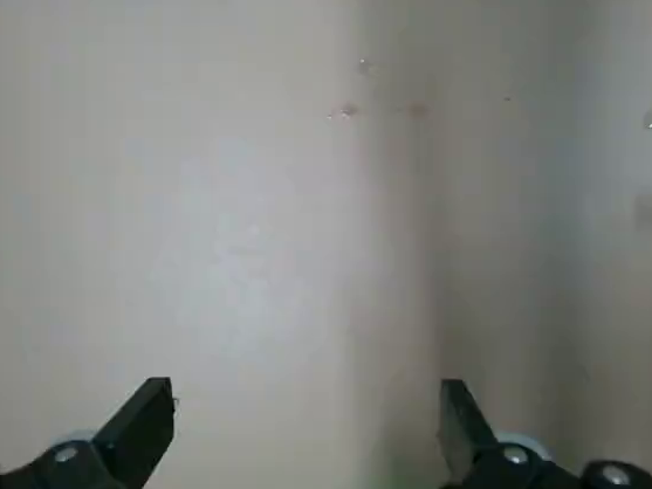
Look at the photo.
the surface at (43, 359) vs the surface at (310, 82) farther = The surface at (43, 359)
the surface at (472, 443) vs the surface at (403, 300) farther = The surface at (403, 300)
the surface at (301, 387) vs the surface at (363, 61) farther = The surface at (301, 387)
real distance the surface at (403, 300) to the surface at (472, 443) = 19.8 in
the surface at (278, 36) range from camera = 20.5 in
